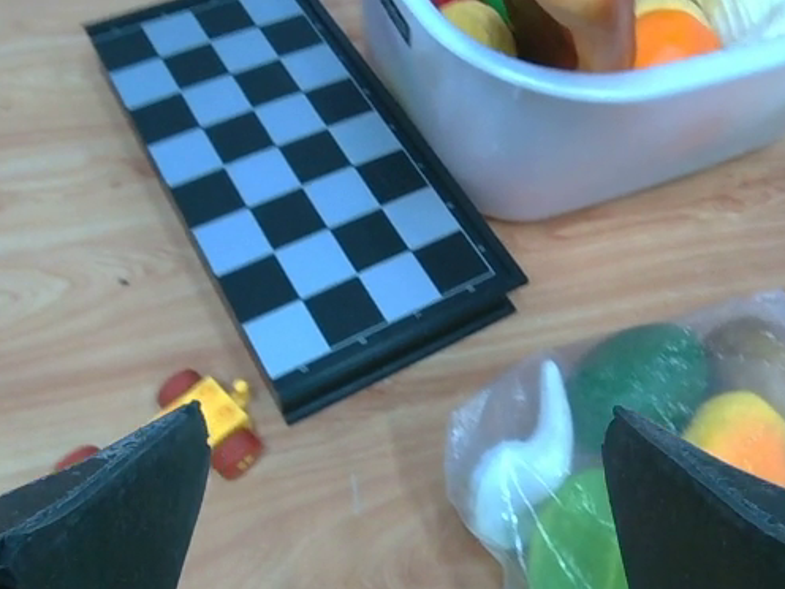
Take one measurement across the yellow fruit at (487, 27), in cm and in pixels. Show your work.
Real size ≈ 4.3 cm
Opposite edges: (452, 1), (514, 47)
Size in the image = sqrt((514 - 452)^2 + (47 - 1)^2) = 77 px
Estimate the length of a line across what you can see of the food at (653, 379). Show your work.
Real size ≈ 7.5 cm
Opposite edges: (571, 399), (708, 367)
Size in the image = sqrt((708 - 571)^2 + (399 - 367)^2) = 141 px
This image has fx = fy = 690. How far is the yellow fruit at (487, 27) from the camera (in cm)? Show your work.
Distance from the camera = focal length * real size / size in the image = 690 * 4.3 / 77 = 38.5 cm
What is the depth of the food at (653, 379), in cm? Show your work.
Distance from the camera = focal length * real size / size in the image = 690 * 7.5 / 141 = 36.7 cm
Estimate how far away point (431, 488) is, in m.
0.377
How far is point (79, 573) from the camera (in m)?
0.090
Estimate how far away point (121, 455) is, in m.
0.111
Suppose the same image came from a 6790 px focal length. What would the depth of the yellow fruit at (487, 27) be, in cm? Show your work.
Distance from the camera = focal length * real size / size in the image = 6790 * 4.3 / 77 = 379.2 cm
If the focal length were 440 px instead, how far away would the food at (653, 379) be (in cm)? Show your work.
Distance from the camera = focal length * real size / size in the image = 440 * 7.5 / 141 = 23.4 cm
